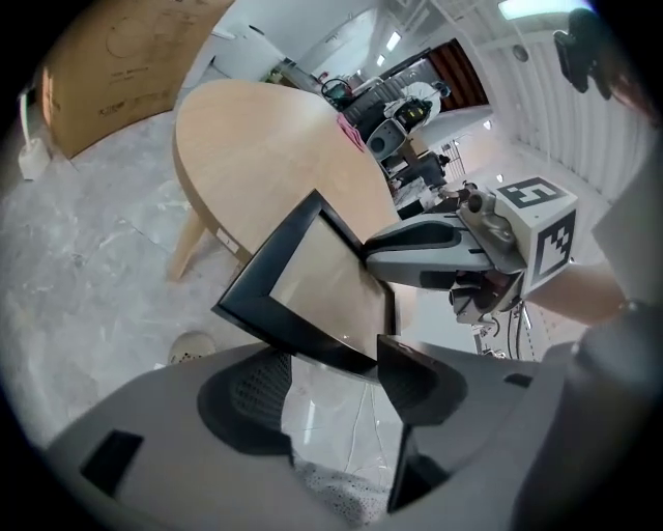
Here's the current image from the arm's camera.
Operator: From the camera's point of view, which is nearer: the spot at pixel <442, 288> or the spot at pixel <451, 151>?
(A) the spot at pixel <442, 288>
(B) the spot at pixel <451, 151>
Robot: A
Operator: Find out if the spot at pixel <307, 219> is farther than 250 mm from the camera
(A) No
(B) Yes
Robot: A
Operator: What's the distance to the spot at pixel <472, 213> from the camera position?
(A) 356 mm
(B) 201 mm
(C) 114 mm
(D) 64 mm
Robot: C
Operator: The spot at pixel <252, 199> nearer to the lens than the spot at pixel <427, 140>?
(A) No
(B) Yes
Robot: B
